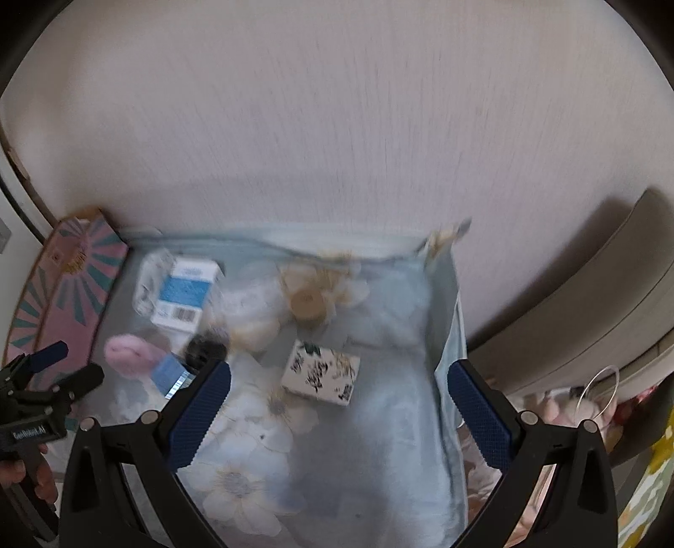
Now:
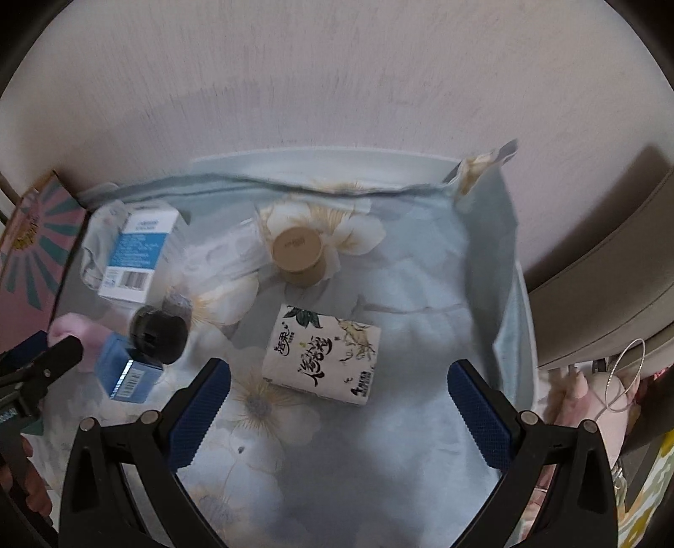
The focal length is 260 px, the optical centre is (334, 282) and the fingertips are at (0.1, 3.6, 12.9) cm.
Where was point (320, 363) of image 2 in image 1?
[320, 378]
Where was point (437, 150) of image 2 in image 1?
[412, 226]
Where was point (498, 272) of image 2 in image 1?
[447, 322]
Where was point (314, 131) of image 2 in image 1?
[321, 213]
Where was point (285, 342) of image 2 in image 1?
[298, 364]
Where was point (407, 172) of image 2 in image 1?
[388, 245]
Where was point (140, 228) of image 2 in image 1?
[186, 274]
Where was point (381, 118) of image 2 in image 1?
[369, 207]
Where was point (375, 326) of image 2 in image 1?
[356, 356]
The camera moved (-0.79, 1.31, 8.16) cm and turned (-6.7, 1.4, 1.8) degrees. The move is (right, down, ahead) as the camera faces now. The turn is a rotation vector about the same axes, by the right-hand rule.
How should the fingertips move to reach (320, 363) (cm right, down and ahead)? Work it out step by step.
Match in image 1: (320, 378)
Lens distortion: too large to triangulate
Estimated depth ≈ 13.7 cm
Right of the camera = (x - centre x) × depth / focal length = (320 - 334) × 13.7 / 260 = -0.7 cm
Down from the camera = (y - centre y) × depth / focal length = (363 - 282) × 13.7 / 260 = 4.3 cm
From the fingertips = (right, down, depth) - fingertips = (-0.7, 4.3, 13.7) - (0.1, 3.6, 12.9) = (-0.8, 0.7, 0.8) cm
Between the fingers? maybe
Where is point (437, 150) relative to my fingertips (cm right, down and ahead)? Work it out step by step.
Match in image 1: (412, 226)
Lens distortion: too large to triangulate
Estimated depth ≈ 17.4 cm
Right of the camera ≈ 8.1 cm
Down from the camera ≈ -10.4 cm
From the fingertips = (right, down, depth) - fingertips = (8.1, -10.4, 17.4) - (0.1, 3.6, 12.9) = (8.0, -14.0, 4.5) cm
Between the fingers? no
